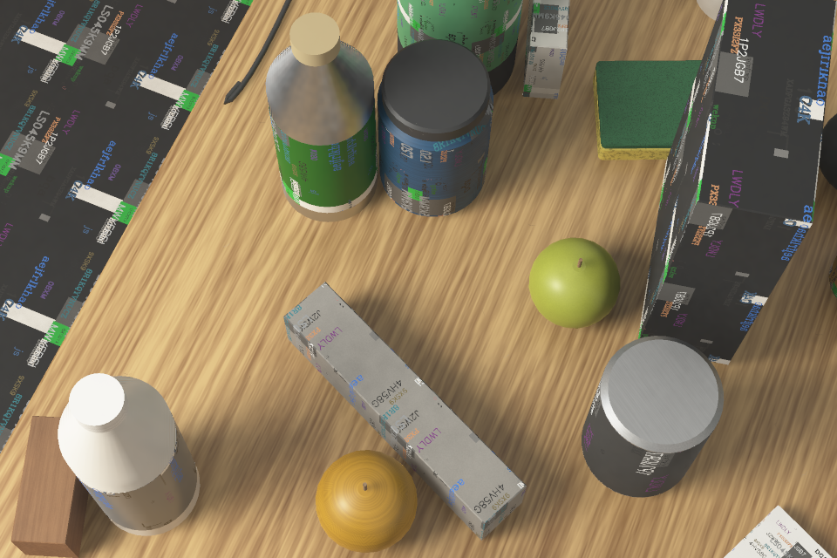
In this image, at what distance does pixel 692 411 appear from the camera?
2.818 feet

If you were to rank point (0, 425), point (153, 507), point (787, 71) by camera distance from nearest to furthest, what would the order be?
point (787, 71) → point (153, 507) → point (0, 425)

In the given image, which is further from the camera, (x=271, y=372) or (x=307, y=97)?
(x=271, y=372)

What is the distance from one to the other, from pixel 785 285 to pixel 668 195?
0.372 feet

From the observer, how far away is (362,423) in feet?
3.180

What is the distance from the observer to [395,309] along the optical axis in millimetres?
1002

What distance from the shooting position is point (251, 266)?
3.327 ft

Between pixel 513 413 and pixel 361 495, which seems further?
pixel 513 413

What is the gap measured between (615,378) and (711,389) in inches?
2.28

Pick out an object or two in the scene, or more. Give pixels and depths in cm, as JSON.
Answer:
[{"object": "block", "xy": [49, 497], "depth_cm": 90.7}, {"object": "jar", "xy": [434, 127], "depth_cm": 91.9}]

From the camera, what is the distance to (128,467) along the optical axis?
81.9 centimetres

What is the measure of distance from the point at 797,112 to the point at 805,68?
0.030m

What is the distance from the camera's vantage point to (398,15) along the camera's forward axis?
3.347 feet

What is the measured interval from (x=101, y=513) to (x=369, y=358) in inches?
7.94

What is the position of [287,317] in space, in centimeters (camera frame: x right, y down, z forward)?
(-8.6, 2.6, 95.2)

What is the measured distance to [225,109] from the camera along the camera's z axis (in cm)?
106.4

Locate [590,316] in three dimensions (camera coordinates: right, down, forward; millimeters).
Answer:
(114, 25, 961)

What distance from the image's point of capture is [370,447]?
3.158ft
